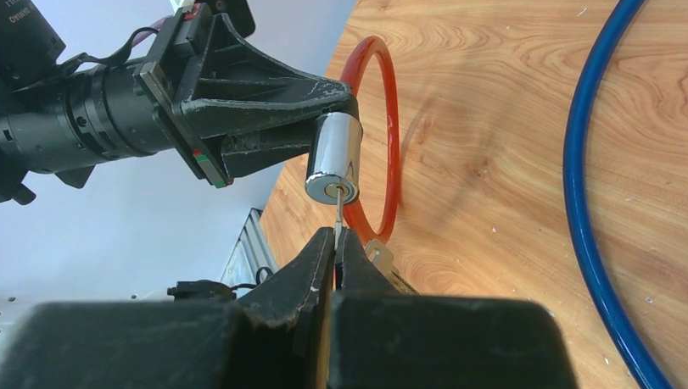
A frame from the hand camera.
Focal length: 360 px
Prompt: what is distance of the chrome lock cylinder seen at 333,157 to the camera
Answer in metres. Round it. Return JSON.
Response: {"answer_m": 0.17}

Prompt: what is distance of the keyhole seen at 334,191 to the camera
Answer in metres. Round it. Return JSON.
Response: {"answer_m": 0.17}

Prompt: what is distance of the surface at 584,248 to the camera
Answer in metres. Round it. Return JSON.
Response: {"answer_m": 0.21}

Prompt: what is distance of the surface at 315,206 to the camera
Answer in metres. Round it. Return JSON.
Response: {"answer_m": 0.53}

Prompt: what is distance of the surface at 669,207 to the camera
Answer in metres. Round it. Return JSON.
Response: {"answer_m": 0.19}

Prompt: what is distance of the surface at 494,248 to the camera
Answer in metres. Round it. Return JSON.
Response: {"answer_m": 0.27}

